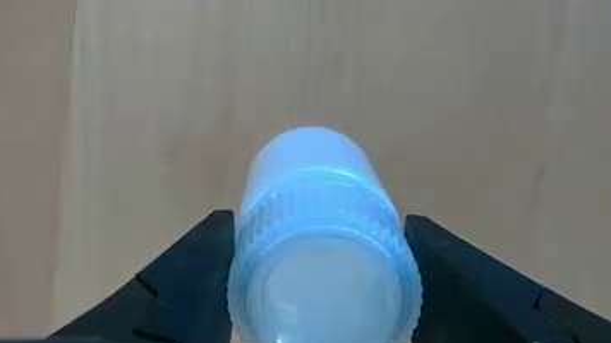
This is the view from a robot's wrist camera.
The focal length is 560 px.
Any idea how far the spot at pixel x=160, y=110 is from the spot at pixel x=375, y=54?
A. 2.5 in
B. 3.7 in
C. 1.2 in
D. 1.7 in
A. 2.5 in
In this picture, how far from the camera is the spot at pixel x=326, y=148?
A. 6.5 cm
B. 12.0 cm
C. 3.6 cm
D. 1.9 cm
B. 12.0 cm
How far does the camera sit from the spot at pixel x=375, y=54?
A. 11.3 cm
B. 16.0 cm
B. 16.0 cm
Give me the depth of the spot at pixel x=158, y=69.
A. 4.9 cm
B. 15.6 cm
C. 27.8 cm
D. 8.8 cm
B. 15.6 cm
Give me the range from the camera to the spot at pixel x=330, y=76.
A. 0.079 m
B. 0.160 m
B. 0.160 m
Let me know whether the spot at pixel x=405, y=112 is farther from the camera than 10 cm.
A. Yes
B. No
A. Yes
